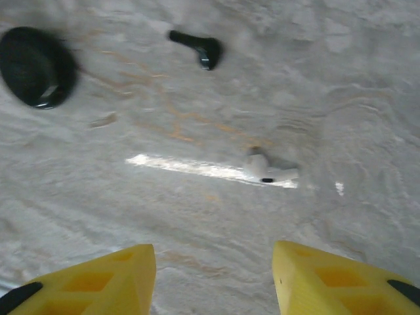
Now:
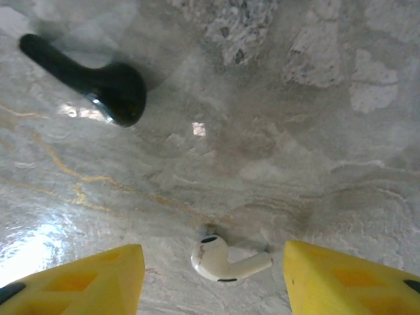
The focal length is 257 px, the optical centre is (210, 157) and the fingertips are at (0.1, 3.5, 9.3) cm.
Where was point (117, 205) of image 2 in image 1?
[197, 135]
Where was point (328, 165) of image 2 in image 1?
[324, 90]
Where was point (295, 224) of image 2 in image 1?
[312, 141]
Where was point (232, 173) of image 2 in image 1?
[267, 102]
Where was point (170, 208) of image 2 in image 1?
[230, 134]
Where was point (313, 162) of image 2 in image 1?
[315, 89]
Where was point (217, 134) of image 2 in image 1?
[257, 76]
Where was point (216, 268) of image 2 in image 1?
[259, 171]
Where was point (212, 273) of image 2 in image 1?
[256, 176]
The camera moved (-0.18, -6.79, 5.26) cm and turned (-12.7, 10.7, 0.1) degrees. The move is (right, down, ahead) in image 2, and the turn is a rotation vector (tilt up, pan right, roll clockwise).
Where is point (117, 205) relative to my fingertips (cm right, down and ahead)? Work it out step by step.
In image 1: (197, 135)
Lens distortion: small
Corrected for the turn = (197, 135) rotated by (12.7, -10.7, -0.1) degrees = (146, 74)
Shift in y = 74 - 205 = -131 px
Pixels from centre = 74 - 157 = -83 px
Depth = (focal length * move down - pixels from centre * move ahead) / shift = (257 * (-6.79) - (-83) * 5.26) / (-131) = (-1745.03 - (-436.58)) / (-131) = -1308.45 / (-131) = 10.0 cm
Right of the camera = (x - centre x) * depth / focal length = (117 - 210) * 10.0 / 257 = -3.6 cm
Down from the camera = (y - centre y) * depth / focal length = (205 - 157) * 10.0 / 257 = 1.9 cm
From the fingertips = (right, down, depth) - fingertips = (-3.6, 1.9, 10.0) - (0.1, 3.5, 9.3) = (-3.7, -1.6, 0.7) cm
Between the fingers? maybe
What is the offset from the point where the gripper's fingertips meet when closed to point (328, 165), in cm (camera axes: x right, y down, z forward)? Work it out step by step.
In image 1: (324, 90)
Lens distortion: small
Corrected for the turn = (324, 90) rotated by (12.7, -10.7, -0.1) degrees = (277, 31)
Shift in y = 31 - 165 = -134 px
Pixels from centre = 31 - 157 = -126 px
Depth = (focal length * move down - pixels from centre * move ahead) / shift = (257 * (-6.79) - (-126) * 5.26) / (-134) = (-1745.03 - (-662.76)) / (-134) = -1082.27 / (-134) = 8.1 cm
Right of the camera = (x - centre x) * depth / focal length = (328 - 210) * 8.1 / 257 = 3.7 cm
Down from the camera = (y - centre y) * depth / focal length = (165 - 157) * 8.1 / 257 = 0.3 cm
From the fingertips = (right, down, depth) - fingertips = (3.7, 0.3, 8.1) - (0.1, 3.5, 9.3) = (3.6, -3.2, -1.2) cm
Between the fingers? no
